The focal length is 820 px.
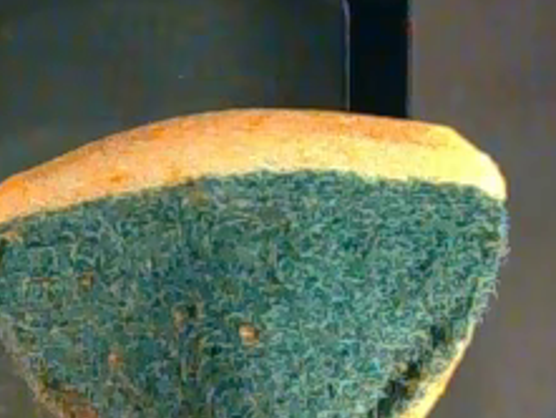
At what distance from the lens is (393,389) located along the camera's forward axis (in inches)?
3.24

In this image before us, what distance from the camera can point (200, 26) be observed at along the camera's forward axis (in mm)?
219

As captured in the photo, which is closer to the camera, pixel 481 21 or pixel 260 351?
pixel 260 351

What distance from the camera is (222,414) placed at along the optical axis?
3.08 inches

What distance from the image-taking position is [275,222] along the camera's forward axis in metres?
0.079

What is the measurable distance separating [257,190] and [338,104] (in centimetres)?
14.3

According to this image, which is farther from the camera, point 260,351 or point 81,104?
point 81,104

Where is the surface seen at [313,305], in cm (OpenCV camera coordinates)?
(0.3, 0.9, 7.9)

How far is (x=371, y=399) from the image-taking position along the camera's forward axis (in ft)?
0.267

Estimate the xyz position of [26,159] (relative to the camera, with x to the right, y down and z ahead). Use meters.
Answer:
(-0.065, -0.012, 0.210)

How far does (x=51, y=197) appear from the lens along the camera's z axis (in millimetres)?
83

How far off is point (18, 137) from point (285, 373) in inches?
5.99

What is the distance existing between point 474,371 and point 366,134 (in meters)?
0.141

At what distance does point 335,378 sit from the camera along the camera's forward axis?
80 millimetres

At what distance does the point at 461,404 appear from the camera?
0.211 meters

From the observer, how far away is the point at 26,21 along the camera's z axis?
0.216 meters

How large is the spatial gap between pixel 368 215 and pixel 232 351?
1.9 centimetres

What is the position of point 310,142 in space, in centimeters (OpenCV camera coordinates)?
(0.3, -0.7, 8.5)

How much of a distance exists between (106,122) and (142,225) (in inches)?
5.46

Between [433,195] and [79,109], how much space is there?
14.8 cm

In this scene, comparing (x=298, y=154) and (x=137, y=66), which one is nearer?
(x=298, y=154)
